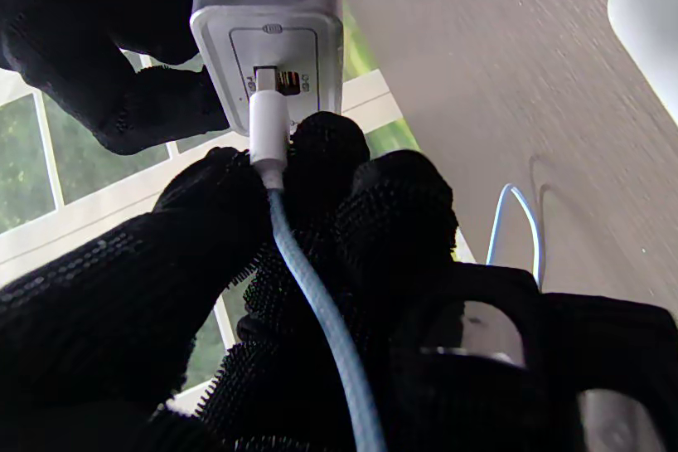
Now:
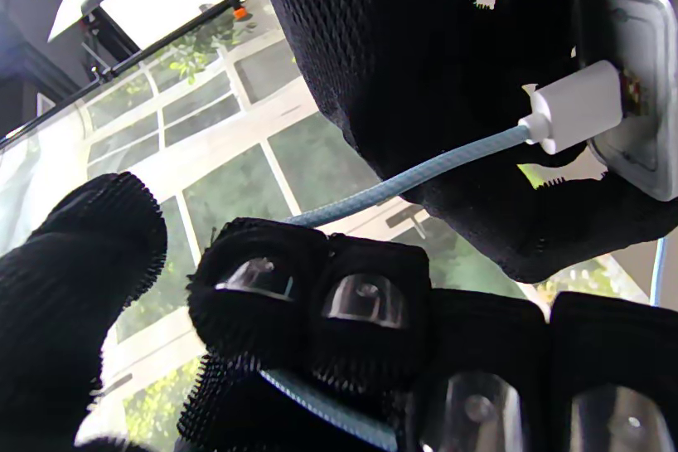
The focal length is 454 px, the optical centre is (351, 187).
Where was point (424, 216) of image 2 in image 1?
hidden
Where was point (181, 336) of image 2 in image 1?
[30, 251]
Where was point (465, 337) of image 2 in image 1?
on the gripper
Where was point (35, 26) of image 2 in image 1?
out of view
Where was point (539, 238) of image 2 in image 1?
moved
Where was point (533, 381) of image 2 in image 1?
on the gripper
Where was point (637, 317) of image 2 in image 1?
on the gripper
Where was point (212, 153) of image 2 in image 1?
hidden
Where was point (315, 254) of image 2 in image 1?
on the gripper
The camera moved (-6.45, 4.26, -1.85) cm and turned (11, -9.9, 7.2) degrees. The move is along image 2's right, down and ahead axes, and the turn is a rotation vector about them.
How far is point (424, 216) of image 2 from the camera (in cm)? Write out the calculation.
Match in image 1: hidden, so can't triangulate
Estimated depth ≈ 59.8 cm
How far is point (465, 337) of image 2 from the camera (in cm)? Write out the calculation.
Match in image 1: it moves with the camera, so can't triangulate
Estimated depth ≈ 6.4 cm
